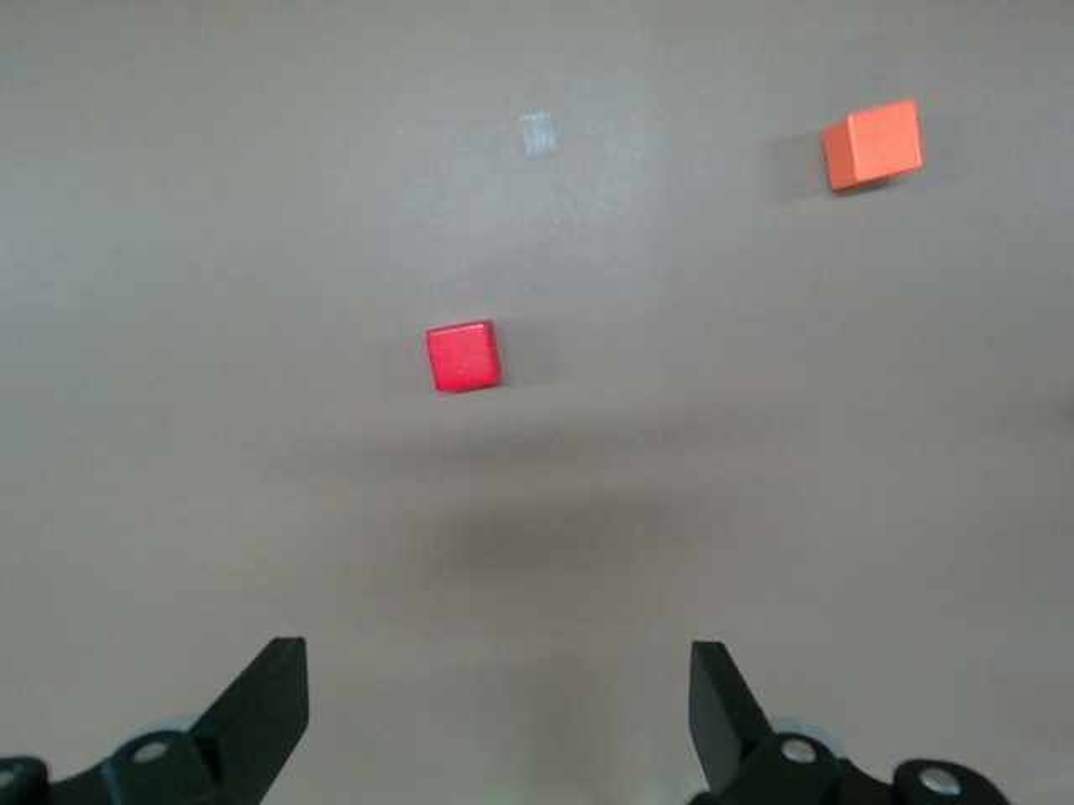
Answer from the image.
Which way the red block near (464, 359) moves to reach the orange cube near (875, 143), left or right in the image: right.
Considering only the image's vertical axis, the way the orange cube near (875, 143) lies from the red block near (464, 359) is up.
